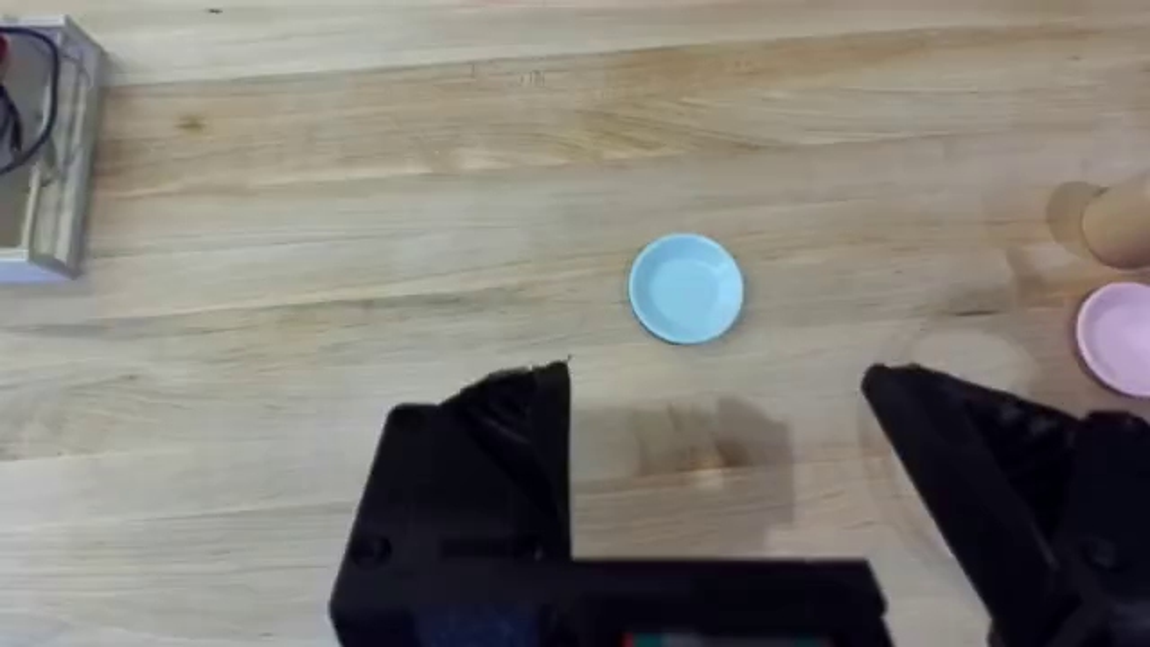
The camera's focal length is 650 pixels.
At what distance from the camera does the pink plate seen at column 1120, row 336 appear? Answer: 45.5 cm
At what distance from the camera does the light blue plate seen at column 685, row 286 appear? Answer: 46.4 cm
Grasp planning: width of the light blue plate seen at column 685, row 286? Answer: 8.1 cm
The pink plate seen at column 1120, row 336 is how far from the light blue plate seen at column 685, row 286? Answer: 30.3 cm
